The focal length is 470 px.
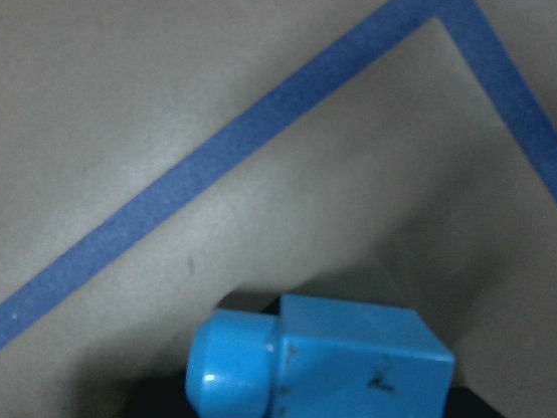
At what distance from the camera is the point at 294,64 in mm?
123

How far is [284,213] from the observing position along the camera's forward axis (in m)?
0.127

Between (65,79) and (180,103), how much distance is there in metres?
0.030

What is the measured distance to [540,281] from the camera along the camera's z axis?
0.427ft

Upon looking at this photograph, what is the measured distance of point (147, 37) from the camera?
0.399ft

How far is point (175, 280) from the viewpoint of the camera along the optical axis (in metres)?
0.129

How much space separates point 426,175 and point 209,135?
0.195ft

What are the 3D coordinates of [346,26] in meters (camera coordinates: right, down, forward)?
(0.018, -0.047, 0.122)

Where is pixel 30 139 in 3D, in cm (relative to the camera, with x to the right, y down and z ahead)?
(-6.6, -1.9, 12.5)

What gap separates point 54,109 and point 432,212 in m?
0.105

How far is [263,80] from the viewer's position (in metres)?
0.123

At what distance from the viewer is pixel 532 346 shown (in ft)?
0.434

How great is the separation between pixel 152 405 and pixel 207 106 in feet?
0.271

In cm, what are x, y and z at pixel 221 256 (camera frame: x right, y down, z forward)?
(-1.6, 1.3, 12.9)

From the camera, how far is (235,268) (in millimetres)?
129

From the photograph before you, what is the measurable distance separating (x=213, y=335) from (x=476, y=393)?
81 mm

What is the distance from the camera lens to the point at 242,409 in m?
0.103

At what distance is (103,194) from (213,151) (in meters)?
0.032
